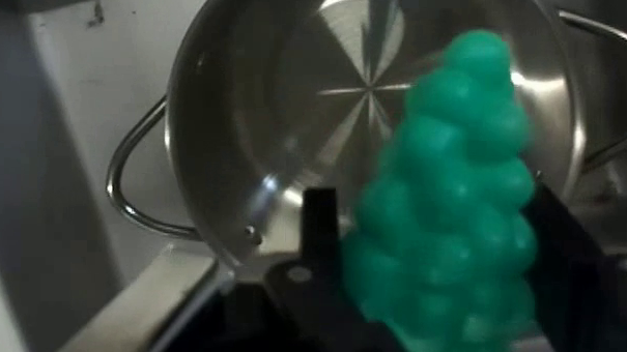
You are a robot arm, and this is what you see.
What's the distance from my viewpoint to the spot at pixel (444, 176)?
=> 0.142 meters
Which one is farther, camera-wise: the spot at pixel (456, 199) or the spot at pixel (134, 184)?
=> the spot at pixel (134, 184)
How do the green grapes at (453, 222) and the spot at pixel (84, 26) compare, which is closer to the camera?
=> the green grapes at (453, 222)
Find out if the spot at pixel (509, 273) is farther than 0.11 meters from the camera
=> yes
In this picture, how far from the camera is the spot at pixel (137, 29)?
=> 0.267 meters
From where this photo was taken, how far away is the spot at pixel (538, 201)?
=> 0.157 meters
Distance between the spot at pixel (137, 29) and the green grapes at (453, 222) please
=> 0.165 meters
